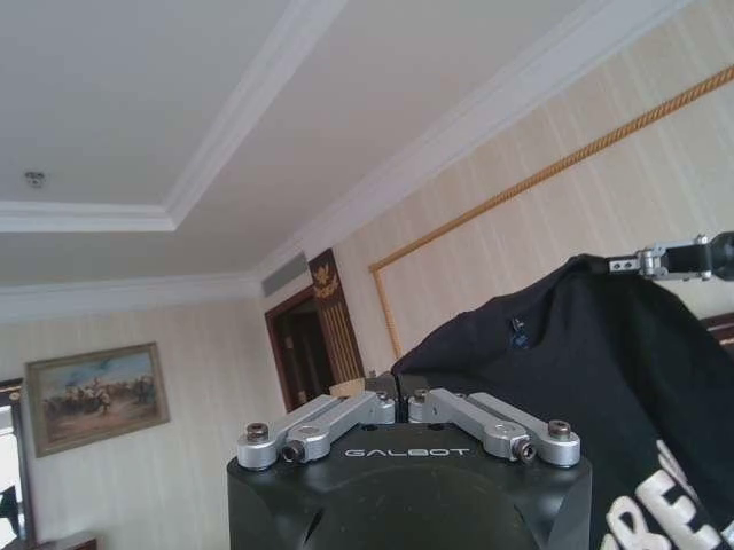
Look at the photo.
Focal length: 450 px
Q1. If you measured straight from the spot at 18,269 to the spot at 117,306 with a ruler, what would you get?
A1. 0.728 meters

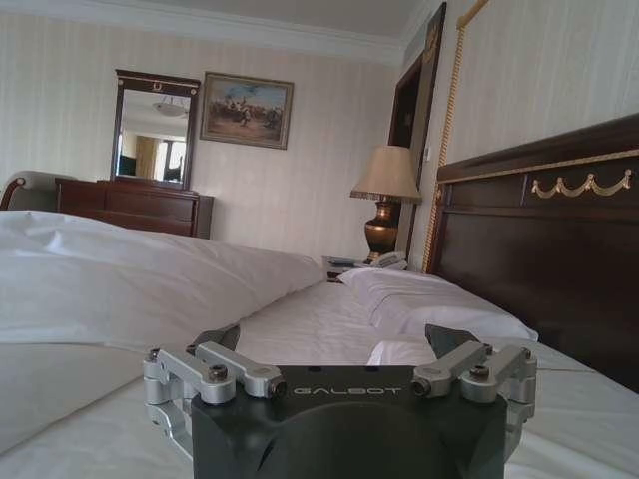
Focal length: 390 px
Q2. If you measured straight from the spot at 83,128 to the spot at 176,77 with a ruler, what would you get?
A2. 0.983 meters

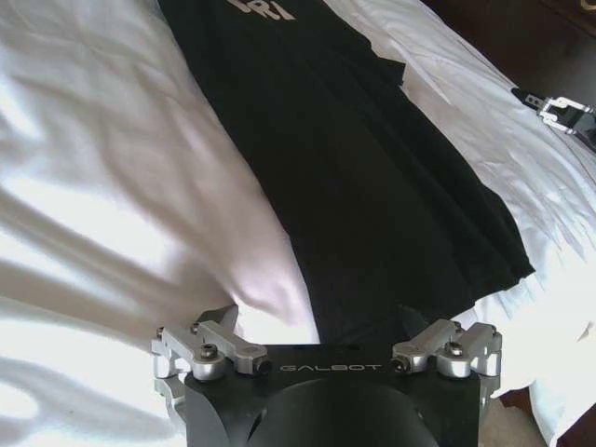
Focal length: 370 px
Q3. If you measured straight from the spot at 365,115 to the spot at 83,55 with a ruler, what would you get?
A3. 0.304 meters

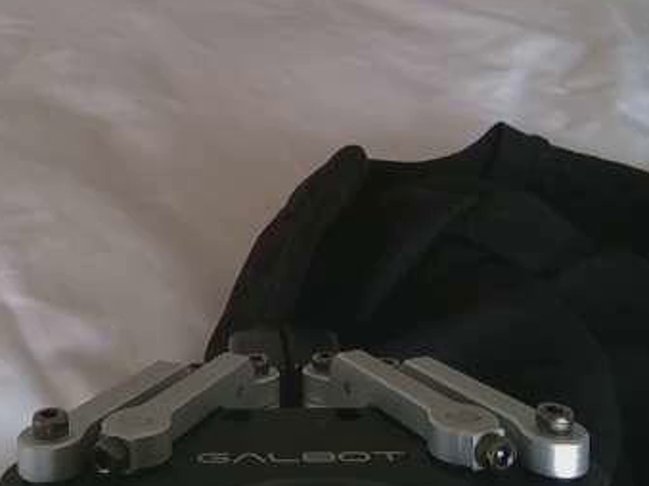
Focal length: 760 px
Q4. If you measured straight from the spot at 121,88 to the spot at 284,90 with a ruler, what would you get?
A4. 0.110 meters

